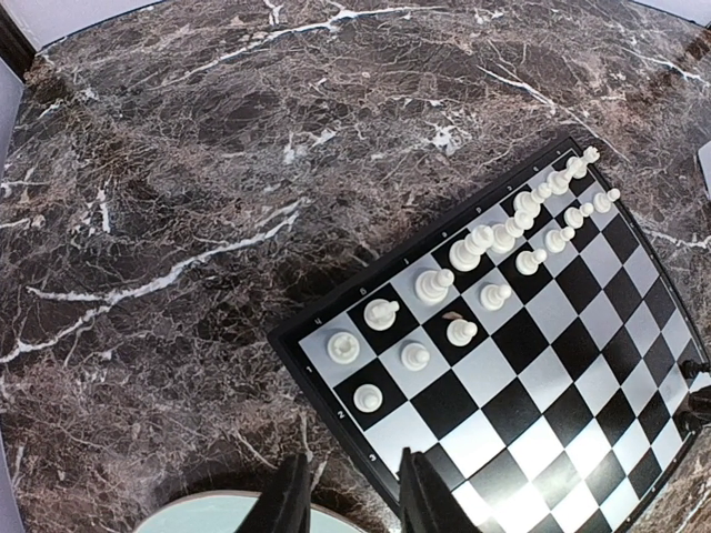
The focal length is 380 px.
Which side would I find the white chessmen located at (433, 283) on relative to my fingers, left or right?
Right.

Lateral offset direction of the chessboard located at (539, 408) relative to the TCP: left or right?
Right.

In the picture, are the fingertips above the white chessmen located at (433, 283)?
No.

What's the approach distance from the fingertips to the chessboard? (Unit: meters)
0.094 m.

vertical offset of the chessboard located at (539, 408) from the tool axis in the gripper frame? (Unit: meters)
0.079 m down.

